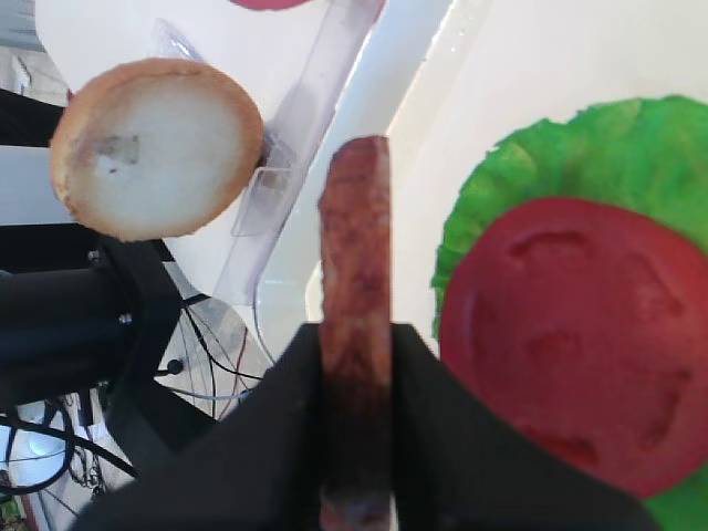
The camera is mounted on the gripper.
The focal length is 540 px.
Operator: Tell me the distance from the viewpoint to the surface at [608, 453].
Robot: 13.9 cm
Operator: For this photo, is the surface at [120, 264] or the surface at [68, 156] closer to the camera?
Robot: The surface at [68, 156]
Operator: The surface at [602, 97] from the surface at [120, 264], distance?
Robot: 36.0 cm
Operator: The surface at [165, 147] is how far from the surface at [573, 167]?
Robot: 17.4 cm
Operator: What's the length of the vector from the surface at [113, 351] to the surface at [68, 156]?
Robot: 23.3 cm
